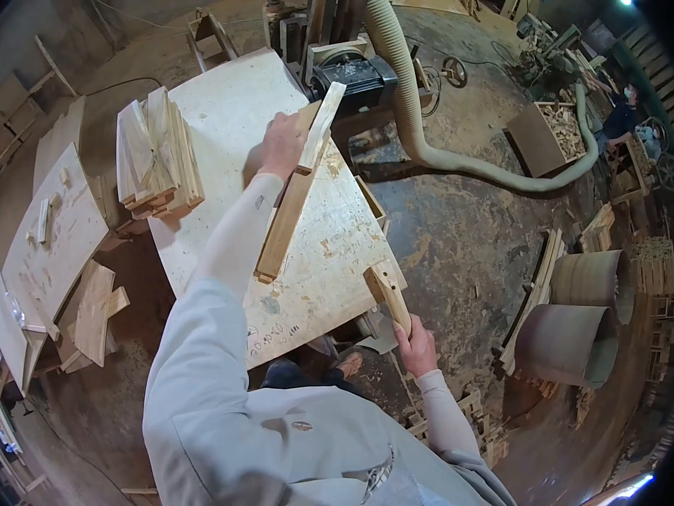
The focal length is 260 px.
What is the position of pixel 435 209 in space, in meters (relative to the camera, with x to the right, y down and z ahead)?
(0.666, -0.288, 1.650)

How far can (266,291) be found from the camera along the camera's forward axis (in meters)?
0.55

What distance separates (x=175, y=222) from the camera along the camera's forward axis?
53.1 cm

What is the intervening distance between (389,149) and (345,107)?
0.63 m

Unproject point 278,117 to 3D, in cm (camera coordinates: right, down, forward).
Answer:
(-12.0, -28.6, 48.4)

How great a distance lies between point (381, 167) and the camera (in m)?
1.62

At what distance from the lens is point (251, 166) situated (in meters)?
0.57

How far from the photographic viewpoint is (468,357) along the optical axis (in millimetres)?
1626

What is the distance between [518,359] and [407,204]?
150.6cm

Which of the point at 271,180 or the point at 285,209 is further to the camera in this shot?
the point at 285,209

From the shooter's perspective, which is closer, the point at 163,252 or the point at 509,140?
the point at 163,252

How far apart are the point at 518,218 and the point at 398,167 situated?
1164mm

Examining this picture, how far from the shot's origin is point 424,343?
53.6 centimetres

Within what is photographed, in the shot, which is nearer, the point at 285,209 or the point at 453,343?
the point at 285,209

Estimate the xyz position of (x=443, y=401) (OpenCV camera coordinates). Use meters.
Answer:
(0.231, 0.312, 0.454)

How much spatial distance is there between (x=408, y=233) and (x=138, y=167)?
1.49m

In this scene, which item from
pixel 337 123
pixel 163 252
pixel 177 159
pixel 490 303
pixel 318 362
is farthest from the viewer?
pixel 490 303

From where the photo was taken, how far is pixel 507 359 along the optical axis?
1.53 m

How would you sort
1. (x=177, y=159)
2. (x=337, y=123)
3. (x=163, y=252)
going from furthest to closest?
1. (x=337, y=123)
2. (x=163, y=252)
3. (x=177, y=159)

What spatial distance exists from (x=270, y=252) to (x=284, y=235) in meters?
0.05

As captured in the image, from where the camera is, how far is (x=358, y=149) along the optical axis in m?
1.61

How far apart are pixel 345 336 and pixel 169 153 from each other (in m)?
0.72

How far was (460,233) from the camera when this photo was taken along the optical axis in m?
1.66
